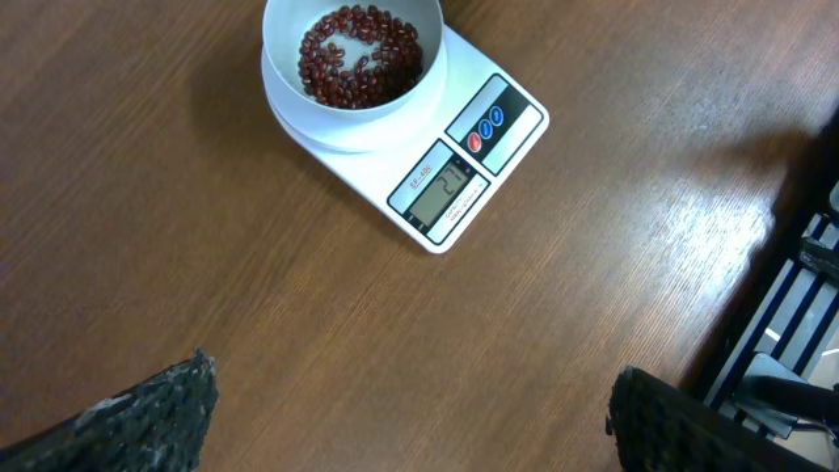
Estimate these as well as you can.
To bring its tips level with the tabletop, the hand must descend 251 millimeters.
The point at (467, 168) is 18 millimeters above the tabletop.
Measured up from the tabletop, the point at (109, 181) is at 0 millimeters.
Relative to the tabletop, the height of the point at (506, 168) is 15 millimeters.
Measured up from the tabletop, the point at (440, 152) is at 21 millimeters.
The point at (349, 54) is 45 millimeters above the tabletop.
